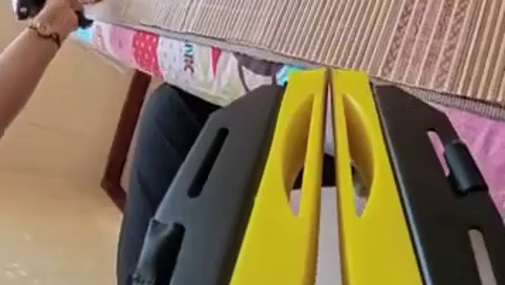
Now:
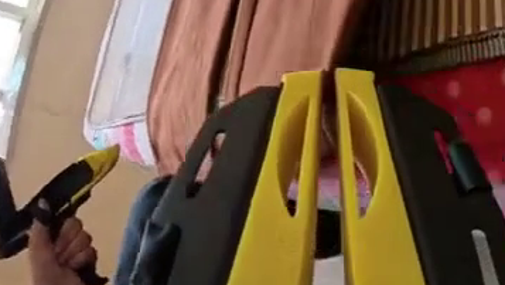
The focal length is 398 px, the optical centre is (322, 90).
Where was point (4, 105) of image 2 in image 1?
out of view
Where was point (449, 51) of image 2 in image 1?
out of view
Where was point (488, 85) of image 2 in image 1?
out of view
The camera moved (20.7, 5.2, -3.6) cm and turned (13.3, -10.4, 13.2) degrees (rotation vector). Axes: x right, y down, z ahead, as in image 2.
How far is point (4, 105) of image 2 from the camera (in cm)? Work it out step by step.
In image 1: out of view, so can't triangulate
Estimated depth ≈ 157.7 cm
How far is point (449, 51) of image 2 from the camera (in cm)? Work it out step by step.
In image 1: out of view, so can't triangulate
Estimated depth ≈ 21.2 cm
